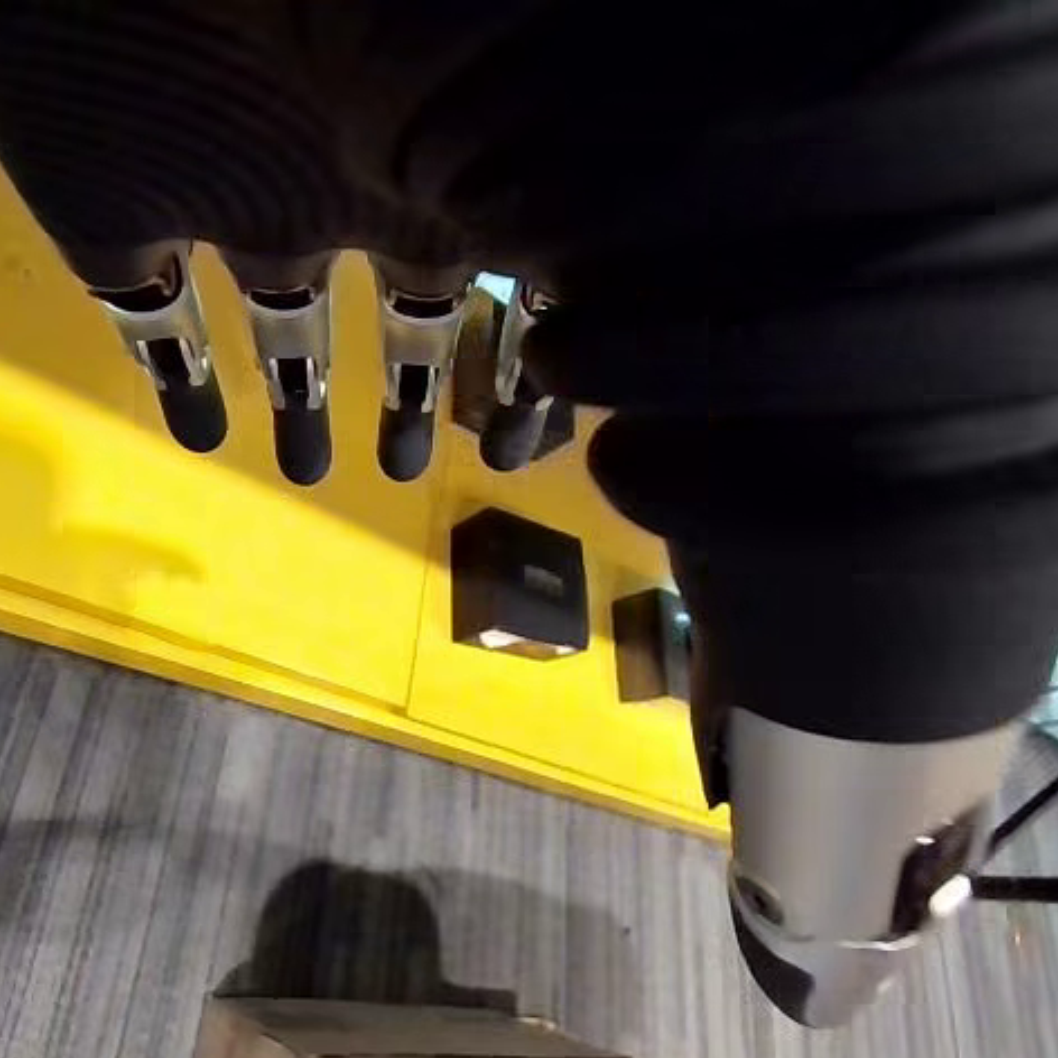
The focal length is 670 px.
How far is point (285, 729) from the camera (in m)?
0.649
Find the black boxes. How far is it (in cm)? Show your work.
Pixel: (521, 583)
Endpoints: (520, 516), (520, 653)
Apparent size = 653 - 516 = 137 px
Physical size ~ 12.7 cm
Distance = focal length * physical size / apparent size = 670 * 12.7 / 137 = 62.1 cm
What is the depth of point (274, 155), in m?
0.065
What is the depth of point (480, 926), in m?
0.709
